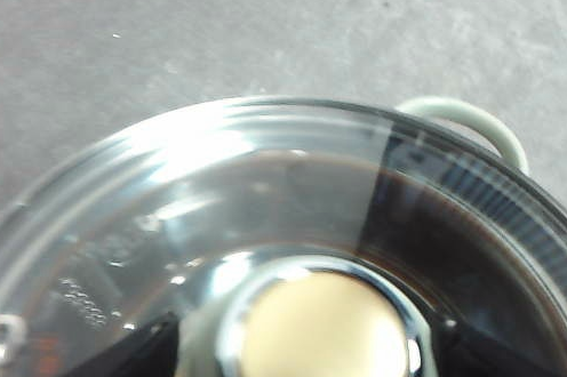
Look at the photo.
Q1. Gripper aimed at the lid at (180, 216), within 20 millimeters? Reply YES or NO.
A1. NO

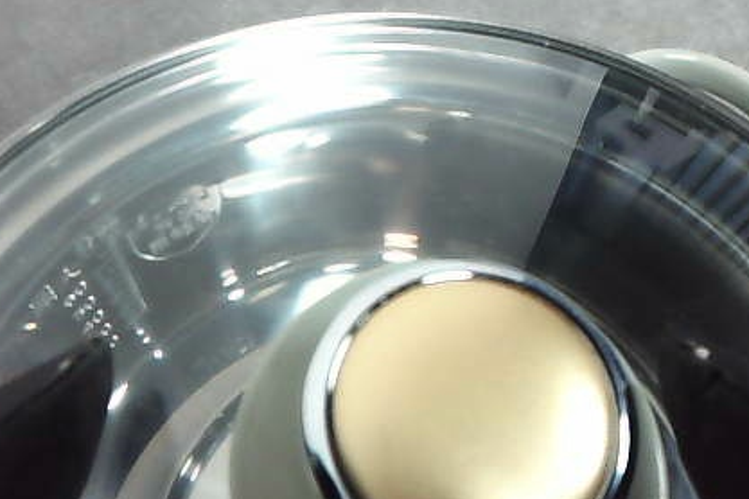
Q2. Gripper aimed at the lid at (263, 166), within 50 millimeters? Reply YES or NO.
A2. YES

